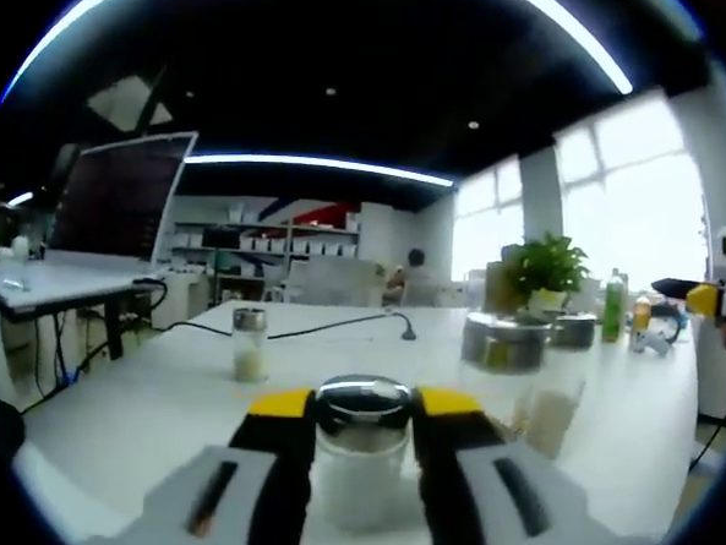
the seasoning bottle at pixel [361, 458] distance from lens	9.0 cm
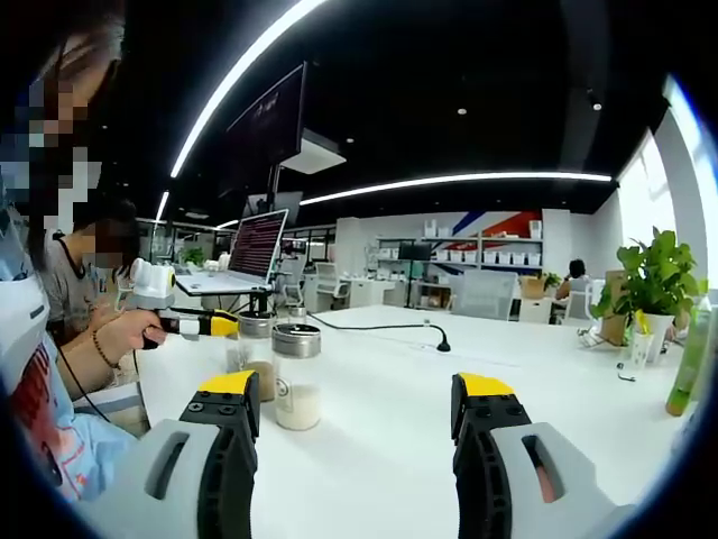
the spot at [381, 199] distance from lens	545.2 cm
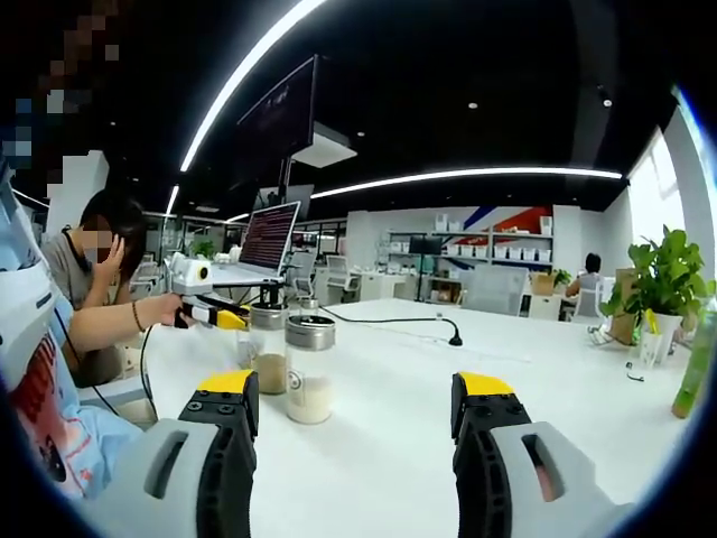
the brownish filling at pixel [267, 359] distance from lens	26.6 cm
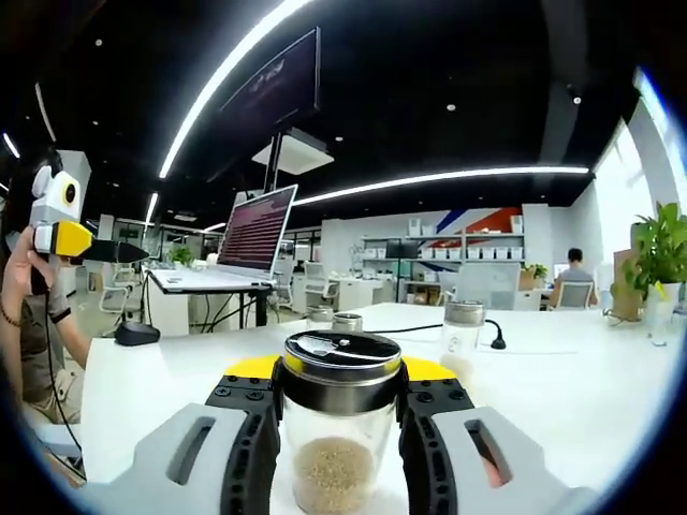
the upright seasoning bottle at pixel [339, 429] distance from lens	7.4 cm
